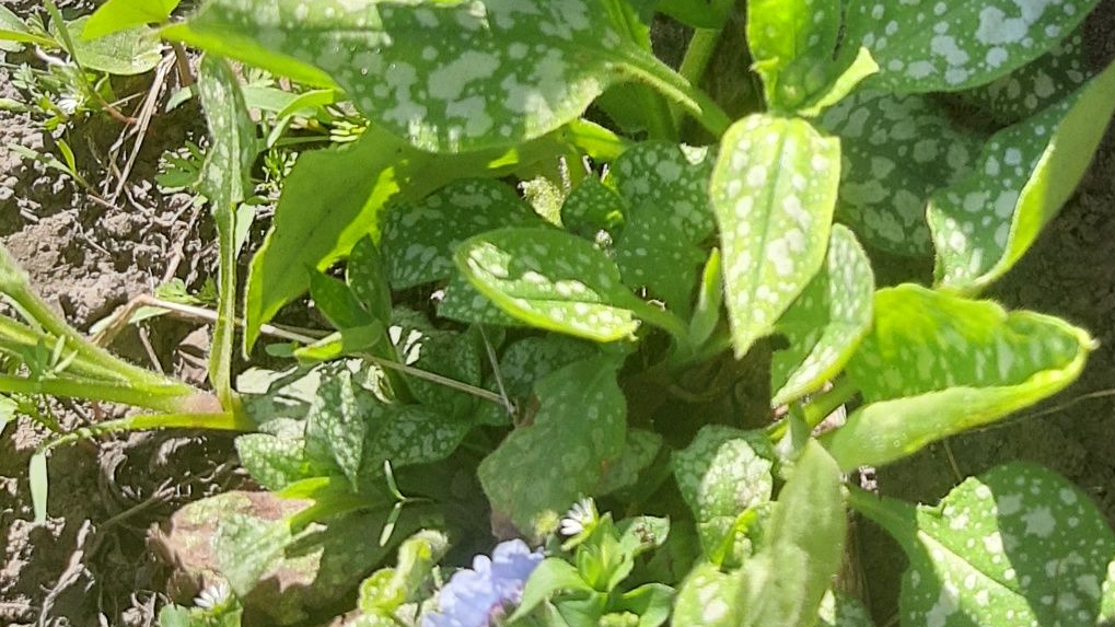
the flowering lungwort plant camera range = 35.3 centimetres.
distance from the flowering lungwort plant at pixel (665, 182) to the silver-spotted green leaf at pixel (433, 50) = 5.2 centimetres.
